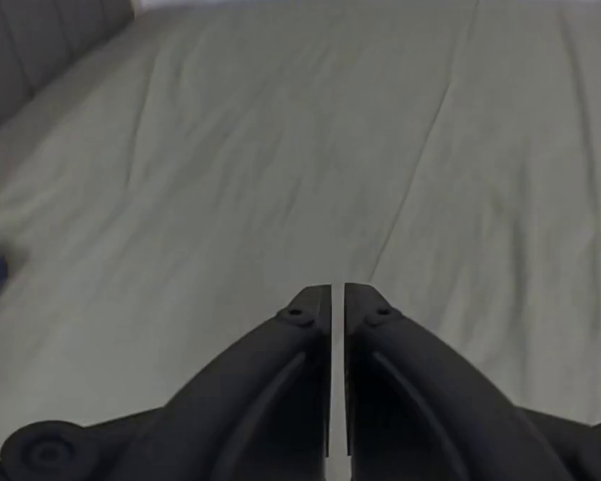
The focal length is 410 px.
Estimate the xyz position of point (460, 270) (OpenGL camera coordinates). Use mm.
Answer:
(149, -34, -368)

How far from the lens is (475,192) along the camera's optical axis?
0.42 m

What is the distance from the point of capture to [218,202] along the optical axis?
1.553ft

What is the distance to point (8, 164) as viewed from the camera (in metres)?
0.59

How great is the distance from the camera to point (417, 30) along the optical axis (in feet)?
2.29

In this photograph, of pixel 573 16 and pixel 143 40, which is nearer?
pixel 573 16

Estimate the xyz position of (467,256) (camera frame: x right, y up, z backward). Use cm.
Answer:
(16.0, -2.1, -37.6)

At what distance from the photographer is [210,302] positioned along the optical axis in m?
0.39

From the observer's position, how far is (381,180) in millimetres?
457

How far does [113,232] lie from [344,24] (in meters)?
0.62

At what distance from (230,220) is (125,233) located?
13.0cm

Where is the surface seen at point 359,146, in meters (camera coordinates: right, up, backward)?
(0.075, 0.118, -0.500)

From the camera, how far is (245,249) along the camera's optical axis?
1.394ft

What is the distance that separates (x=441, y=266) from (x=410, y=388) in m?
0.32

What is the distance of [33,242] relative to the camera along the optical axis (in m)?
0.47

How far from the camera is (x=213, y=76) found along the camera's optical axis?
0.68 metres

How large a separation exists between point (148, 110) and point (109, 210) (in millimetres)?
231

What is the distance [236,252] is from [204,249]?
0.04m

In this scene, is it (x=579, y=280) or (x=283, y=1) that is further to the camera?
(x=283, y=1)

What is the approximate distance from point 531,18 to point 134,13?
1.12 m

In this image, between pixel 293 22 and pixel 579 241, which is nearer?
pixel 579 241

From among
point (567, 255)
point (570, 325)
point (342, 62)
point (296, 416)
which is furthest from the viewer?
point (342, 62)

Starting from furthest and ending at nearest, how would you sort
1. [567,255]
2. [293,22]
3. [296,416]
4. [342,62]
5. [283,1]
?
[283,1] → [293,22] → [342,62] → [567,255] → [296,416]
